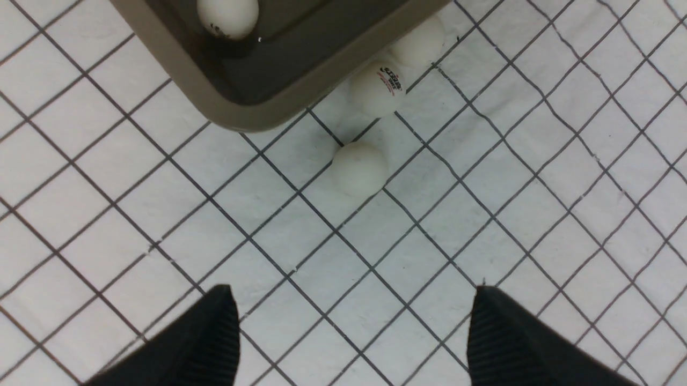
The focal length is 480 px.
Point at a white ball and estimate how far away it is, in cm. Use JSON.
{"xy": [358, 164], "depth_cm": 32.0}
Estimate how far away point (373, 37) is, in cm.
26.6
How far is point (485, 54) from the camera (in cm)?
37.3
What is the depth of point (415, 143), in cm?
36.2
